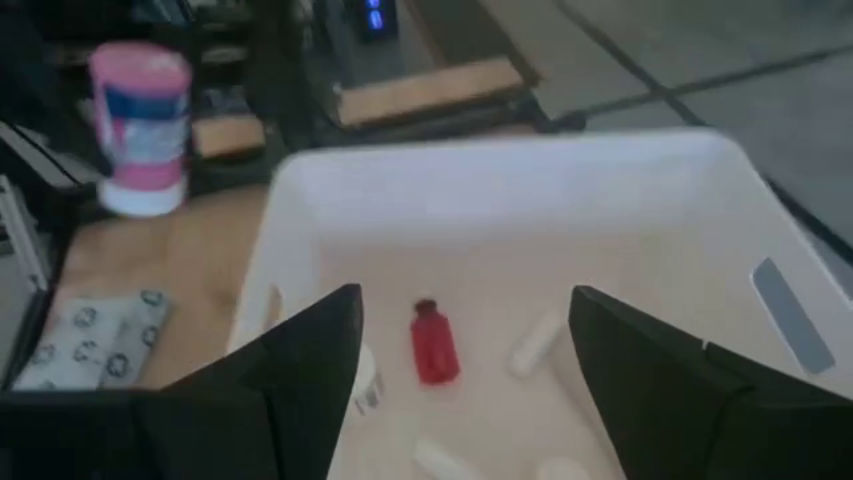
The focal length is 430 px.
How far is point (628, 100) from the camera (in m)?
1.984
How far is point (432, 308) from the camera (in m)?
0.483
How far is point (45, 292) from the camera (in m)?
0.553
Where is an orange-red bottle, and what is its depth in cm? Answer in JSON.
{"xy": [436, 360], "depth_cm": 44.4}
